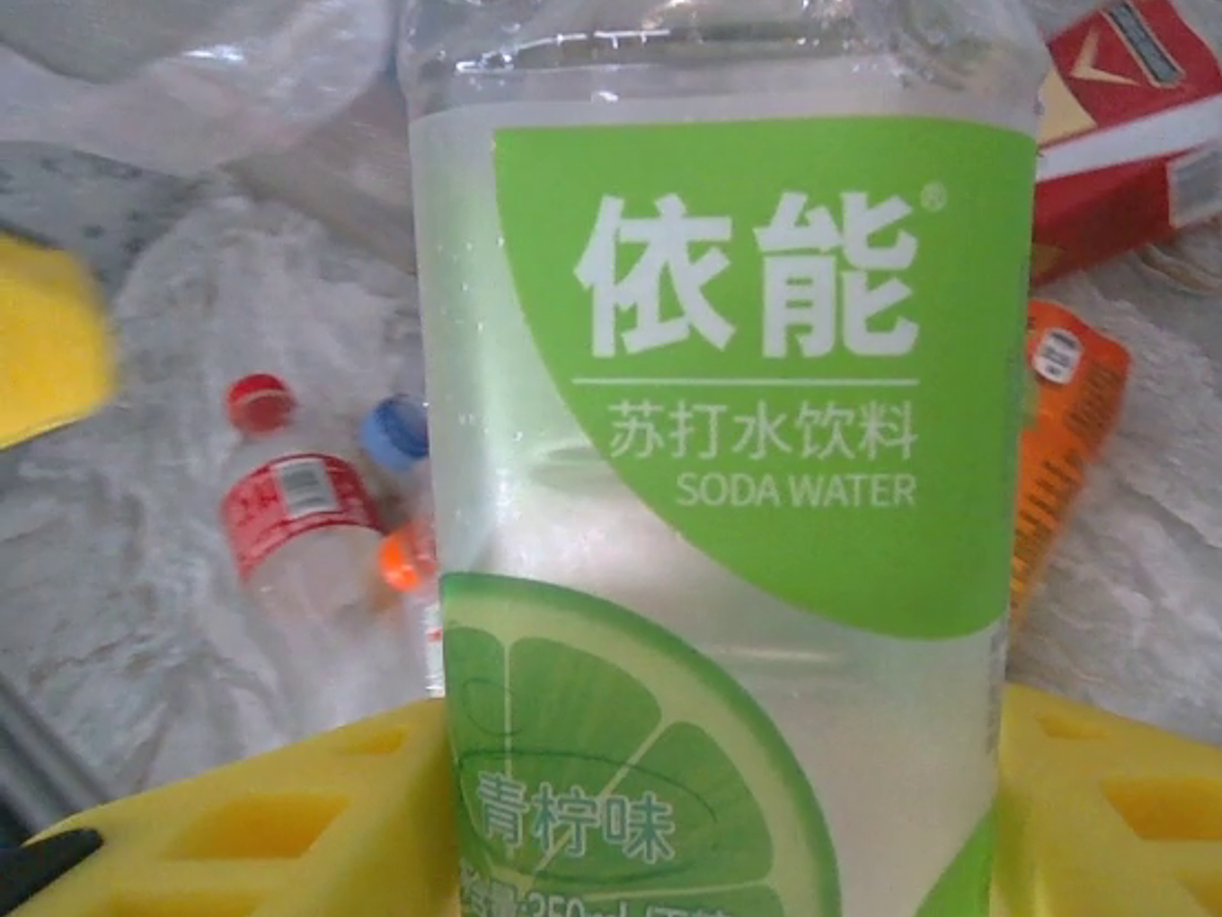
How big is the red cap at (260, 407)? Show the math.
Physical size ~ 2.9 cm
Opposite edges: (260, 375), (260, 433)
Apparent size = 433 - 375 = 58 px
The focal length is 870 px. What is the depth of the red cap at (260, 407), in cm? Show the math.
Depth = focal length * physical size / apparent size = 870 * 2.9 / 58 = 43.5 cm
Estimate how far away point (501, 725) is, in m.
0.071
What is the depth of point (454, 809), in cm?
7.8
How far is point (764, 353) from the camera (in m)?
0.065
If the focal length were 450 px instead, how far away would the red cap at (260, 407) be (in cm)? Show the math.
Depth = focal length * physical size / apparent size = 450 * 2.9 / 58 = 22.5 cm
